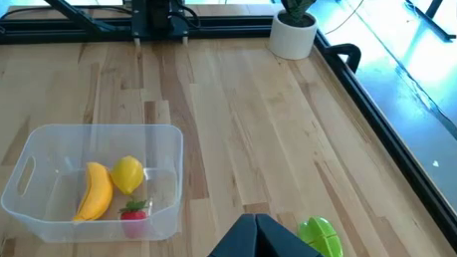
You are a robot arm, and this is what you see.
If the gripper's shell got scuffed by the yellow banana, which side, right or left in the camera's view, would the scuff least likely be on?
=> Right.
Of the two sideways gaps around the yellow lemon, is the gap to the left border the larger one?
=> No.
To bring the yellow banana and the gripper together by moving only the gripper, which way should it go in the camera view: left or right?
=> Left.
